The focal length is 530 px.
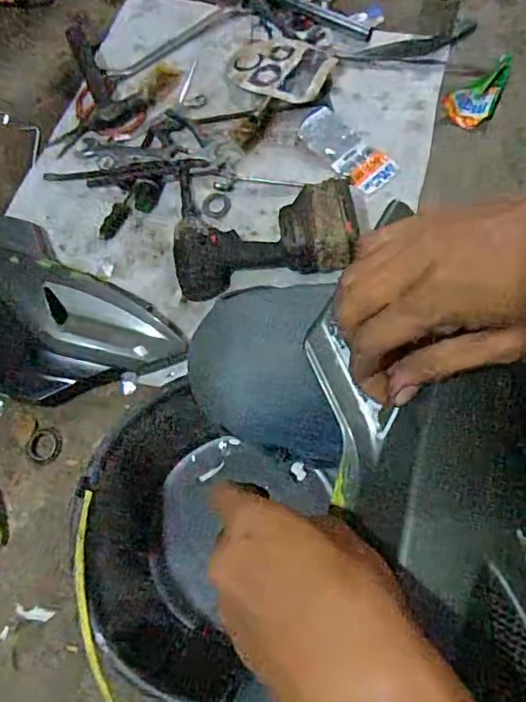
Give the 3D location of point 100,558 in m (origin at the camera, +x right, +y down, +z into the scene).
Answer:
(-0.147, 0.186, 0.485)

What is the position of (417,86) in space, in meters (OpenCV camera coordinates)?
(0.266, -0.456, 0.900)

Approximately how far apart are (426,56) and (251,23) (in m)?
0.335

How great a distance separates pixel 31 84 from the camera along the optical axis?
0.980 meters

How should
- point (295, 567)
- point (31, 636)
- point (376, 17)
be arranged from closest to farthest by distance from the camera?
point (295, 567), point (31, 636), point (376, 17)

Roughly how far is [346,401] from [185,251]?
19.75 inches

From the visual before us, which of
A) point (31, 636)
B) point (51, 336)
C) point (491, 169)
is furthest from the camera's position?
point (491, 169)

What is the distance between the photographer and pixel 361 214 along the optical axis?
0.824 meters

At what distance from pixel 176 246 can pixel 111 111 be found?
34.2 cm

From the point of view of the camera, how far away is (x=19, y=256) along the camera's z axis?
786 mm

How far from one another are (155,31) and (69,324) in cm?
66.6

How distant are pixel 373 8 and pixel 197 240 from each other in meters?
0.626

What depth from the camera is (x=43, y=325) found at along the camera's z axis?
728mm

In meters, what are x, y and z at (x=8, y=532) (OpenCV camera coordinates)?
(-0.322, 0.229, 0.677)

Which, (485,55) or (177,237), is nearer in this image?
(177,237)

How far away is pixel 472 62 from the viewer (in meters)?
0.913

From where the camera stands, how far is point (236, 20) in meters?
0.992

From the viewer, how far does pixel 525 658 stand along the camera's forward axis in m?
0.245

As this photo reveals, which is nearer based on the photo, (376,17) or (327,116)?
(327,116)

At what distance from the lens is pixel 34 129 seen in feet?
3.032

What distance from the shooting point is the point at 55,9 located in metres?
1.013

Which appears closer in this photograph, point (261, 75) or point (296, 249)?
point (296, 249)

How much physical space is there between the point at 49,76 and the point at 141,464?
83.4 cm
